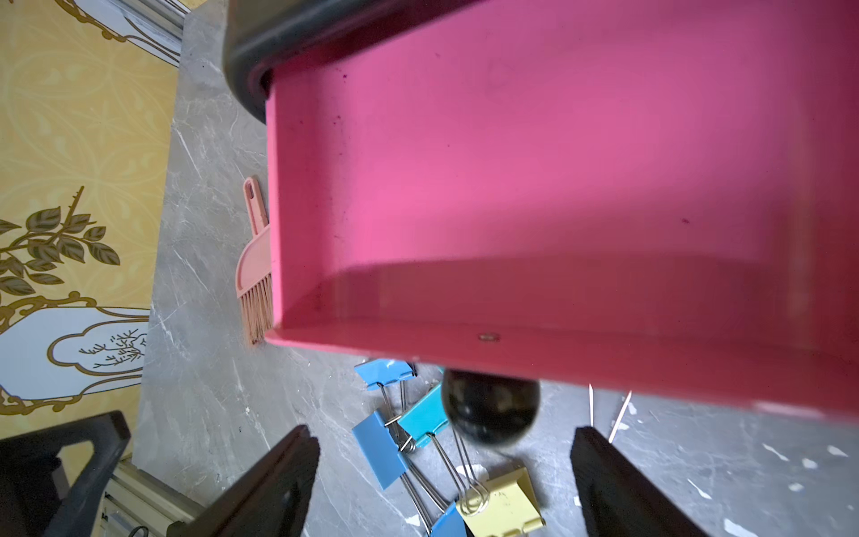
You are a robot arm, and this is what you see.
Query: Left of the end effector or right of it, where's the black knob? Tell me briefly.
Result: Relative to my fingers, the black knob is on my right.
